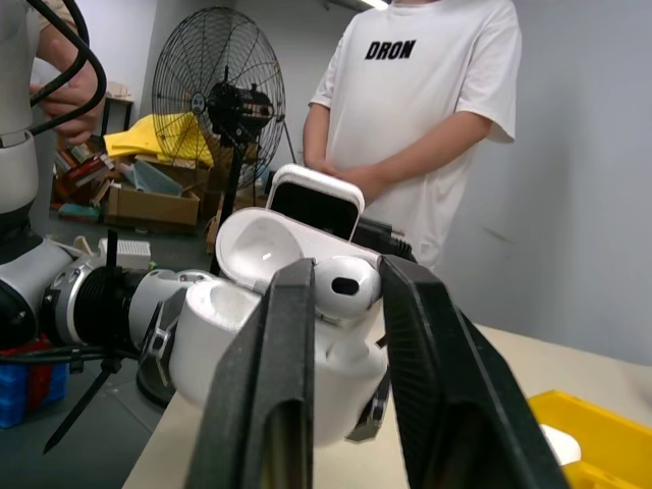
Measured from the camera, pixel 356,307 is ten centimetres away.
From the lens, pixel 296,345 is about six centimetres away.
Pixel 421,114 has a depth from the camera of ninety-one centimetres.
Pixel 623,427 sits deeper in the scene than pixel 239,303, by twenty-six centimetres.
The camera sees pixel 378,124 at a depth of ninety-five centimetres.
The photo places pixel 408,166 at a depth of eighty-nine centimetres.
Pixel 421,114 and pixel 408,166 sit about thirteen centimetres from each other.
